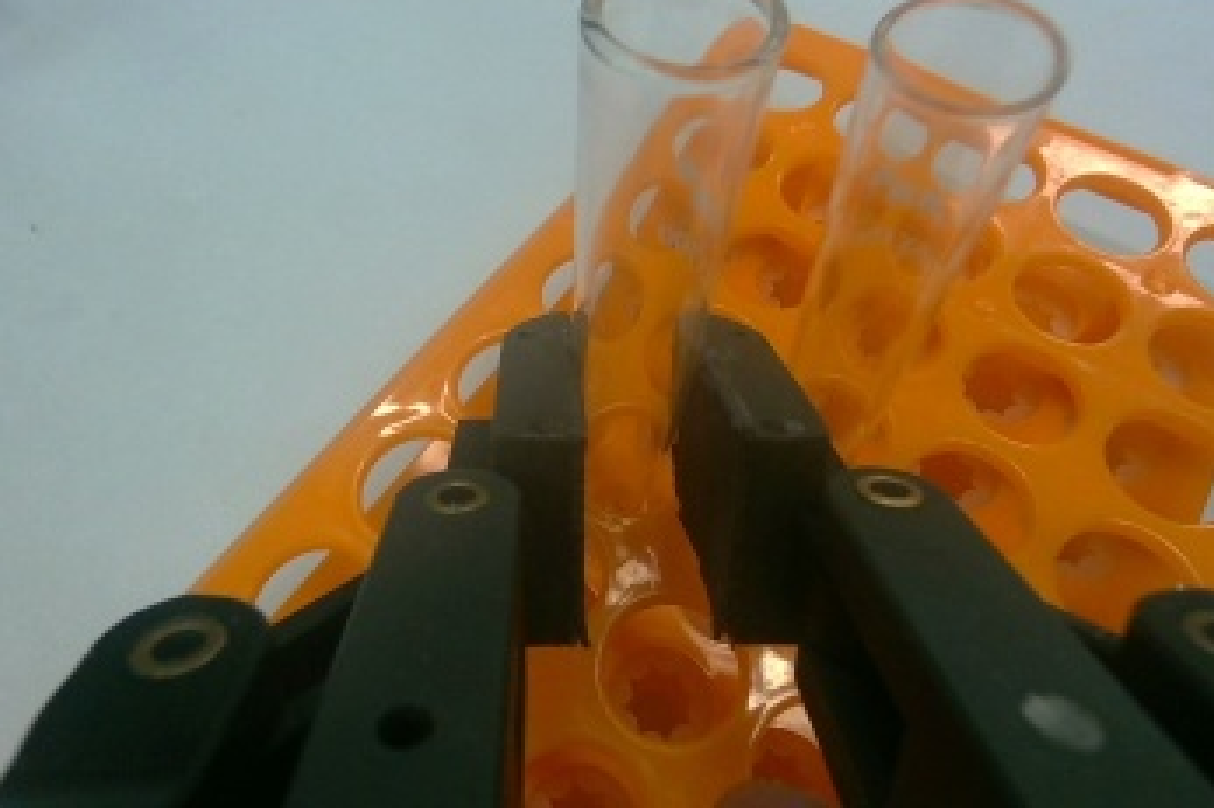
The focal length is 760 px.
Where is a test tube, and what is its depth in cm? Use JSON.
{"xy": [963, 152], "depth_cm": 6.4}
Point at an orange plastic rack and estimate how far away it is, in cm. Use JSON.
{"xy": [1100, 414], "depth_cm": 11.7}
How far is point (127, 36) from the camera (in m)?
0.255
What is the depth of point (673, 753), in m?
0.095
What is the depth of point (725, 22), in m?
0.068
